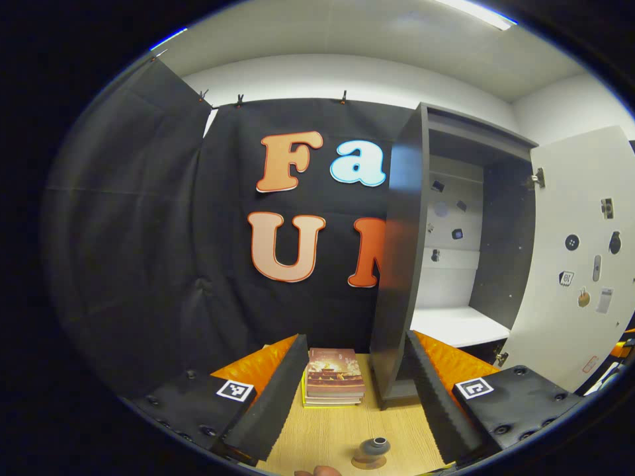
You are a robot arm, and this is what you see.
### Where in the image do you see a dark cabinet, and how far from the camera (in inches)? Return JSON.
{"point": [405, 264], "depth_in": 17.1}

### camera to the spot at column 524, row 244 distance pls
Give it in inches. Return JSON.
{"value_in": 14.9}

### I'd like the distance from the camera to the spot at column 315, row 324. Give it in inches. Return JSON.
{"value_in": 34.6}

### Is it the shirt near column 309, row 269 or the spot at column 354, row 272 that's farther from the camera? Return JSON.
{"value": null}

